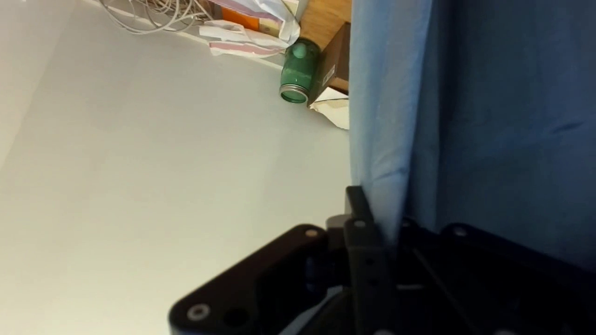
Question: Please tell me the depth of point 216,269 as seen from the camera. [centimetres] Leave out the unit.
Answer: 82.2

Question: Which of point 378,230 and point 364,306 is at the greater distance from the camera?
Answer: point 378,230

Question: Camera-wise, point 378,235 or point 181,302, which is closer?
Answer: point 181,302

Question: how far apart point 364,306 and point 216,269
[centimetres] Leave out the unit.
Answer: 80.3

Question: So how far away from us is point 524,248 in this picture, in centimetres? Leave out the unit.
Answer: 11.1

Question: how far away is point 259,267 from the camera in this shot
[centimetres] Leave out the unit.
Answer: 10.2

